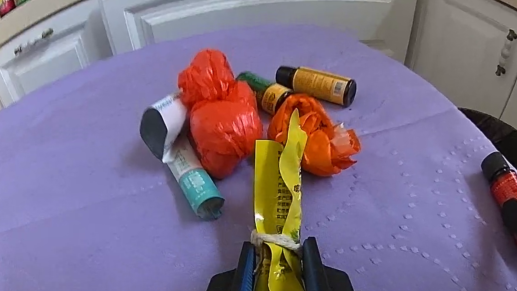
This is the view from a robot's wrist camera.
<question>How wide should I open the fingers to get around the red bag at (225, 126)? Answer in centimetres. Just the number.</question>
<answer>4.2</answer>
